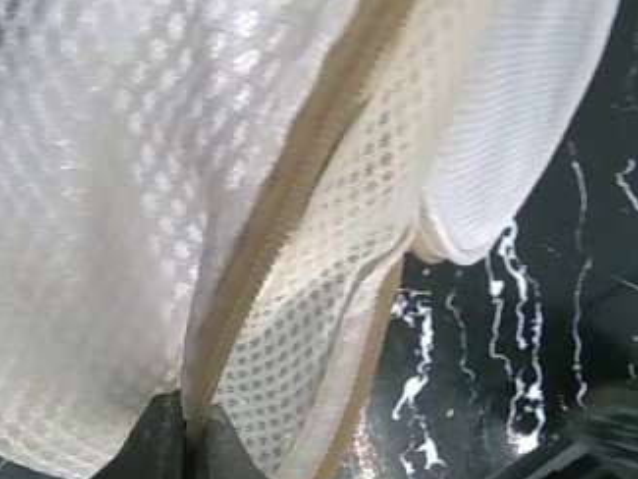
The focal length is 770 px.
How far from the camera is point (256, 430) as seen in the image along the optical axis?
0.629 ft

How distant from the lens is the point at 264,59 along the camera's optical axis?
0.415 ft

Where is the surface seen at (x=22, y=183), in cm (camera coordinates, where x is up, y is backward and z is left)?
(1.0, -12.6, 5.0)

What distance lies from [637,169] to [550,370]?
10.0 centimetres

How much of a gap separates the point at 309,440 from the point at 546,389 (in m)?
0.21

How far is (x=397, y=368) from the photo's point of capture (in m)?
0.33

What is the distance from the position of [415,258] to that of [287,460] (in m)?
0.13

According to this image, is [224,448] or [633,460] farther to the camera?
[633,460]

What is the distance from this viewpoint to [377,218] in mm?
216

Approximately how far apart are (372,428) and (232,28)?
0.23 m

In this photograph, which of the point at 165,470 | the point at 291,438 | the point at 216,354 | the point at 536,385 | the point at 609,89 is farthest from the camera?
the point at 536,385

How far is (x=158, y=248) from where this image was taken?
0.13m

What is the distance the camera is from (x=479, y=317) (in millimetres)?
344

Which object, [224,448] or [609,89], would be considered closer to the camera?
[224,448]

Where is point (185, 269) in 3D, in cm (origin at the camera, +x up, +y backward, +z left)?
(-0.5, -12.8, 2.3)

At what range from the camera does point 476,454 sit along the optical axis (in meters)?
0.37

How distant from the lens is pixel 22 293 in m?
0.13

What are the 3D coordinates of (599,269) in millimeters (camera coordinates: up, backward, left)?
(-16, -383, -130)

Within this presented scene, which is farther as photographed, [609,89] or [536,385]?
[536,385]

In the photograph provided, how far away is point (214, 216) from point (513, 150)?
0.18 m

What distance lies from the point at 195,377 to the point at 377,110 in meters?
0.10

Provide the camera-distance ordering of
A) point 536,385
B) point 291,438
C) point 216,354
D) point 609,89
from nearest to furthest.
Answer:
point 216,354 → point 291,438 → point 609,89 → point 536,385

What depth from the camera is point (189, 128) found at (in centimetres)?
12.6
